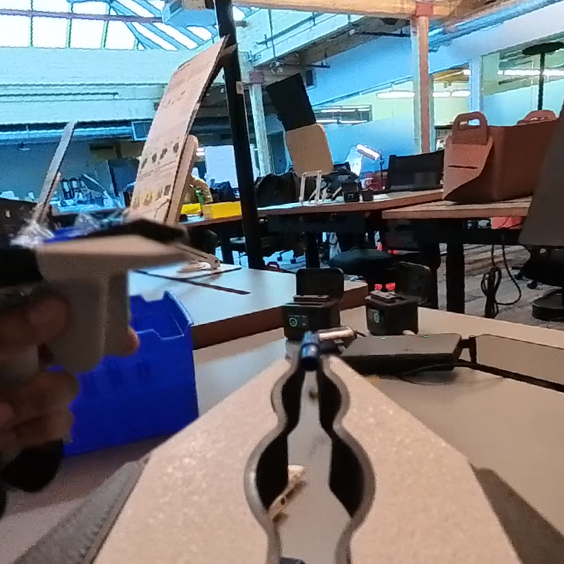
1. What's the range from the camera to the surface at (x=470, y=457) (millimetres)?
397 mm
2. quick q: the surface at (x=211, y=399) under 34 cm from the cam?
No
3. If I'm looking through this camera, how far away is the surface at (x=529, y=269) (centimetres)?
226.5 cm
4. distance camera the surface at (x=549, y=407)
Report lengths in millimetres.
467 mm
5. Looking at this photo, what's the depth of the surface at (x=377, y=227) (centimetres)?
275.2 cm
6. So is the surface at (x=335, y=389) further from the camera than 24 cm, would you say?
No
